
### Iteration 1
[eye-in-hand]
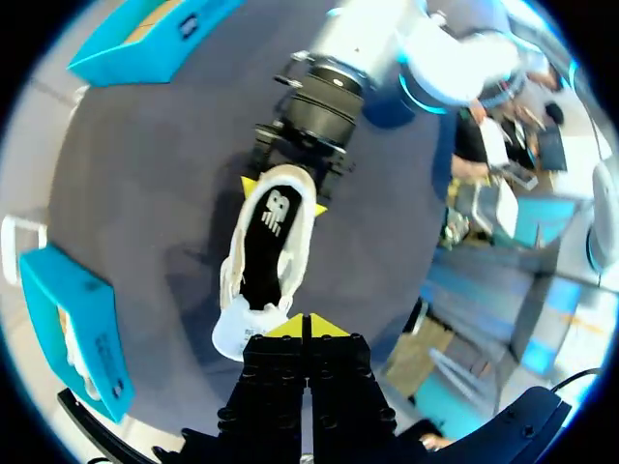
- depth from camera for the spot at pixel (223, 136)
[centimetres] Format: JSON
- {"estimate_cm": 28.2}
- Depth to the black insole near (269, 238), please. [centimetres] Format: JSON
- {"estimate_cm": 28.1}
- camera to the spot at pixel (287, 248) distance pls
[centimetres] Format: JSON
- {"estimate_cm": 28.2}
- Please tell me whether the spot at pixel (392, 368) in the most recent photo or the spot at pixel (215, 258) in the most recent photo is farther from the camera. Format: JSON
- {"estimate": "spot at pixel (392, 368) in the most recent photo"}

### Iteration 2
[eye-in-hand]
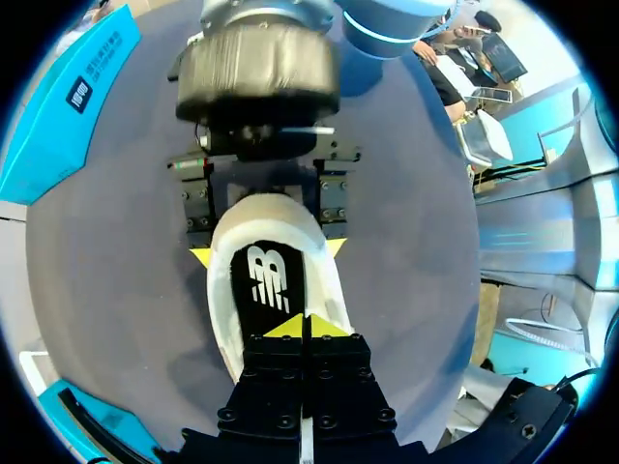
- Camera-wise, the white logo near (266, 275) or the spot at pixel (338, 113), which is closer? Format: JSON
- {"estimate": "white logo near (266, 275)"}
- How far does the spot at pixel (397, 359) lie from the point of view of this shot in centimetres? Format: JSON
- {"estimate_cm": 22.9}
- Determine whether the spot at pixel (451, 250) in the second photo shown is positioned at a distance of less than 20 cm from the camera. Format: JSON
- {"estimate": false}

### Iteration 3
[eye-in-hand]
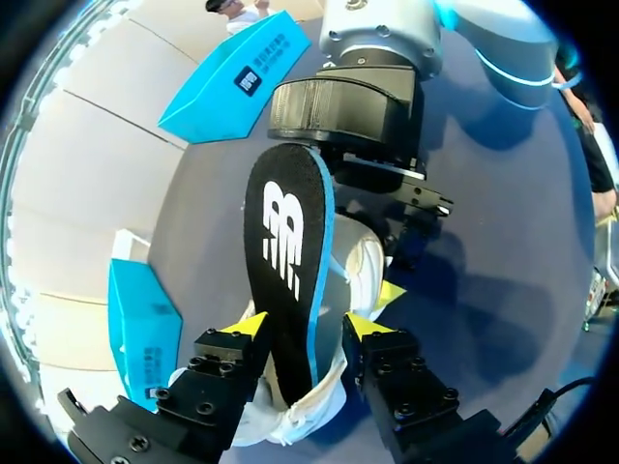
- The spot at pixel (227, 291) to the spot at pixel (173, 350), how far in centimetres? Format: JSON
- {"estimate_cm": 25.7}
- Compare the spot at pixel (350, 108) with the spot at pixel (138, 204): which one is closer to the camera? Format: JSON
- {"estimate": "spot at pixel (350, 108)"}

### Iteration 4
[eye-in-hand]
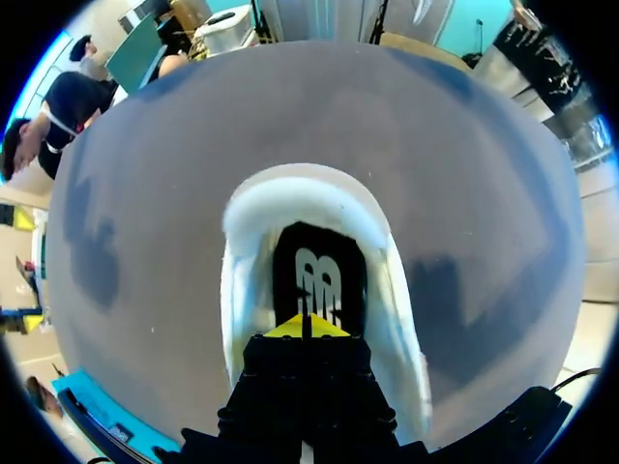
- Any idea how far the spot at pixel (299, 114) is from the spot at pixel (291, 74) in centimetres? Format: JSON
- {"estimate_cm": 7.1}
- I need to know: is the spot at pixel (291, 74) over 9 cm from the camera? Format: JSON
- {"estimate": true}
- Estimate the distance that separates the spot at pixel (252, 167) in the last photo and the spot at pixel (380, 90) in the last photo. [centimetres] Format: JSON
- {"estimate_cm": 16.9}

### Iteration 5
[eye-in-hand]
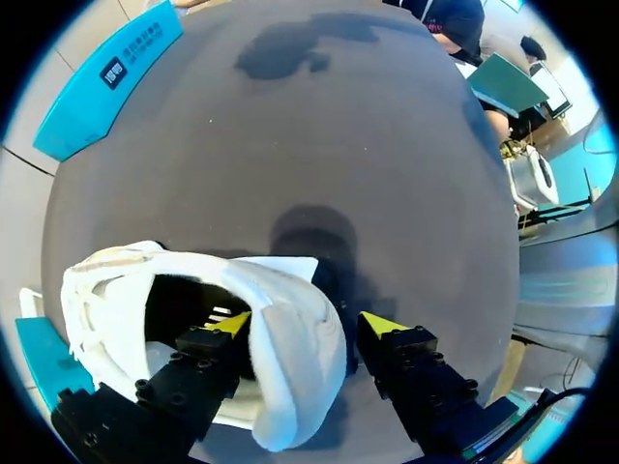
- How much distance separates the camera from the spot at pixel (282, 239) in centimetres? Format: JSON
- {"estimate_cm": 16.3}
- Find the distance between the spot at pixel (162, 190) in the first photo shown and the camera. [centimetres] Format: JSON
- {"estimate_cm": 26.9}
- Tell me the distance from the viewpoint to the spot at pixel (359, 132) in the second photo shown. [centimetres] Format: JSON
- {"estimate_cm": 23.3}
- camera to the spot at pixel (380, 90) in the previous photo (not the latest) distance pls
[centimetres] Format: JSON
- {"estimate_cm": 17.9}
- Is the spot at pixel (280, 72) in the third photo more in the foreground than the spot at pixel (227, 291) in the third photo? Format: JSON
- {"estimate": false}
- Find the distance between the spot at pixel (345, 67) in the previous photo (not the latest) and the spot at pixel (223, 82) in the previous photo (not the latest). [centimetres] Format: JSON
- {"estimate_cm": 15.6}
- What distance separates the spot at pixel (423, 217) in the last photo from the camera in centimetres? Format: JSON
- {"estimate_cm": 16.8}
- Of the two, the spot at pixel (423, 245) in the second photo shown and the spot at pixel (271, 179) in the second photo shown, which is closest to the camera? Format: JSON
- {"estimate": "spot at pixel (271, 179) in the second photo shown"}
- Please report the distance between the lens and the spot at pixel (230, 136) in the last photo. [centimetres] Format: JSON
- {"estimate_cm": 17.8}
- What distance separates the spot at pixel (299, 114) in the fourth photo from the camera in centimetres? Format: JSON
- {"estimate_cm": 18.0}
